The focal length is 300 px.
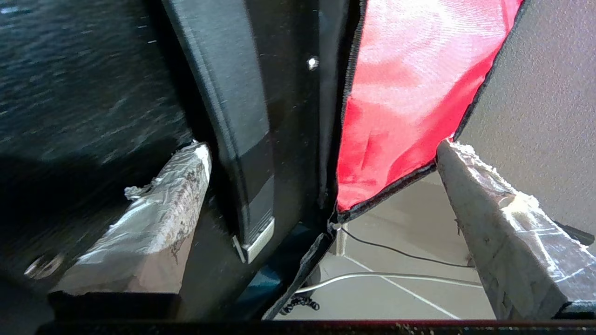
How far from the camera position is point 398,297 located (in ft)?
2.264

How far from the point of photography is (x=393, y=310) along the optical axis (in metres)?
0.672

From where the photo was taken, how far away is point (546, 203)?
0.349m

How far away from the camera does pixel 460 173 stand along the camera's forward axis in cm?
10.1
